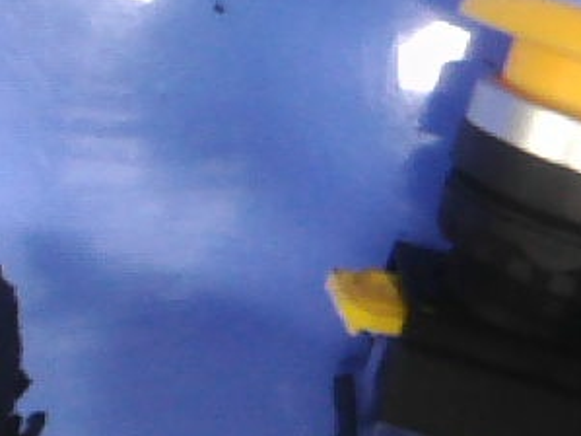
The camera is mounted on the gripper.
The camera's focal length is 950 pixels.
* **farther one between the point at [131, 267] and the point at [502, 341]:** point at [131, 267]
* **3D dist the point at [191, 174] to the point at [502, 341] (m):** 0.050
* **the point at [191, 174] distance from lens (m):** 0.137
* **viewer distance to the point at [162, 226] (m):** 0.138
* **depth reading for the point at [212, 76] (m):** 0.134
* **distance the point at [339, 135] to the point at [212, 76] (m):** 0.020
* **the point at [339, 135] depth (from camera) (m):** 0.135
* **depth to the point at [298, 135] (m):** 0.135
